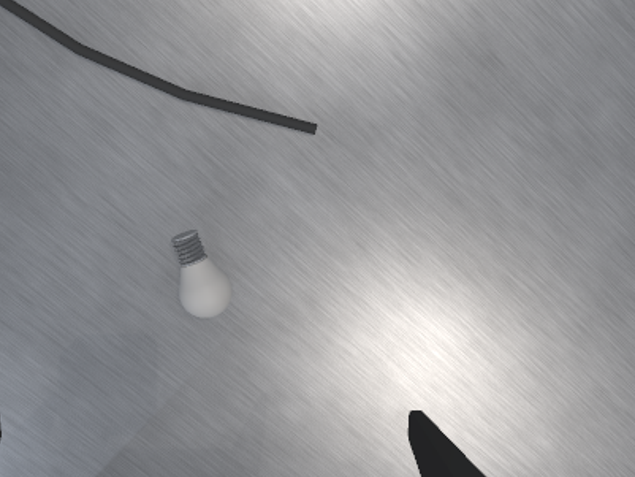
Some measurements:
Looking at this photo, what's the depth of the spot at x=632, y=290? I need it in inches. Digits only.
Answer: 11.4
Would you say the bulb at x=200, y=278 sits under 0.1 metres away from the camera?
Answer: no
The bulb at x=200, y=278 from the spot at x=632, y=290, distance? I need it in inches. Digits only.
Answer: 7.7
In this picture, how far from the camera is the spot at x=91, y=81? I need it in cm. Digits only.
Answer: 23.6
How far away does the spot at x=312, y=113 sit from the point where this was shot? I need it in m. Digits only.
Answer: 0.251
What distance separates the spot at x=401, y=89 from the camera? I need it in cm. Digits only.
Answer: 25.4
